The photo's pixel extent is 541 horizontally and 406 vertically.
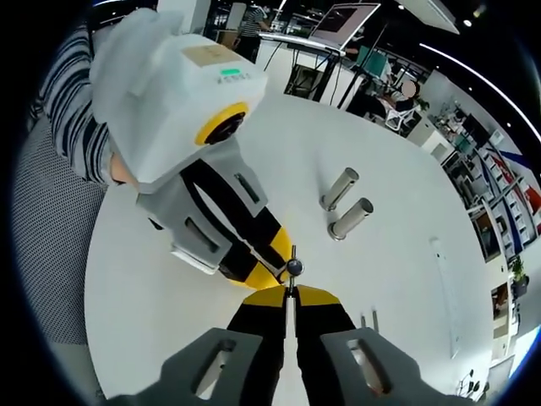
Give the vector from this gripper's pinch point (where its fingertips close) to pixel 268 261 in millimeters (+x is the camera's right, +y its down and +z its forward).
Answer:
(-15, -17, 15)

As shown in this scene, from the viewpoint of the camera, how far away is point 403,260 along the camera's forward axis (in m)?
0.227

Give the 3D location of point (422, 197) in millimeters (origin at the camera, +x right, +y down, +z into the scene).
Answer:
(363, -24, 357)

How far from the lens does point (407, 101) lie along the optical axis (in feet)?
5.124

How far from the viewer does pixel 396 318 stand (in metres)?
0.170

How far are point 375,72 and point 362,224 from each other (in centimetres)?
166.4

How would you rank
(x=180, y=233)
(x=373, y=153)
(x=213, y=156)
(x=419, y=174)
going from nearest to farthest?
1. (x=180, y=233)
2. (x=213, y=156)
3. (x=373, y=153)
4. (x=419, y=174)

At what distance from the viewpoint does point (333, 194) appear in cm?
21.8

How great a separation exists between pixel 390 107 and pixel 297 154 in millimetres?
2241

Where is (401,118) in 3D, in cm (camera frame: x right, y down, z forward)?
(159.2, -116.2, 175.6)

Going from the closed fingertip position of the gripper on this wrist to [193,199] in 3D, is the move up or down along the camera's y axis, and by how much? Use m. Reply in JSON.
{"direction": "up", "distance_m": 0.066}

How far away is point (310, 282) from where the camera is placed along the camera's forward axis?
17.6 centimetres

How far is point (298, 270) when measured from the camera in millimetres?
122

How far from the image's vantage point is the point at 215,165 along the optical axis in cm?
11.2

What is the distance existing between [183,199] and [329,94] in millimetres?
2036

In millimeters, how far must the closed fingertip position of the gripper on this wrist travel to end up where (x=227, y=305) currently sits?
63

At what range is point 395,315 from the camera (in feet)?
0.564

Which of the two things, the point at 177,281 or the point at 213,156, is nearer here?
the point at 213,156

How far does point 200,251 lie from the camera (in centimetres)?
9.5

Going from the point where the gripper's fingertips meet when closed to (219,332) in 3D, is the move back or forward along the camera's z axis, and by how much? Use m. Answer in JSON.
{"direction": "back", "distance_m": 0.073}

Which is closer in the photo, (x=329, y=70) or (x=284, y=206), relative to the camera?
(x=284, y=206)

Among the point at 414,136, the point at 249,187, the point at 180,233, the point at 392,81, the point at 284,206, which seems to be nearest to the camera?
the point at 180,233

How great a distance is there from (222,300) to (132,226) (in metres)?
0.131

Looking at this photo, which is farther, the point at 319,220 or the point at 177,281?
the point at 319,220

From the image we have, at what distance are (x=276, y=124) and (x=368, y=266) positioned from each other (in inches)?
11.45

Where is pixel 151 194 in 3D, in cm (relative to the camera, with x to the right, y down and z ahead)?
(-7.0, -0.6, 7.8)

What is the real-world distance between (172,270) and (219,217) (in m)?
0.077
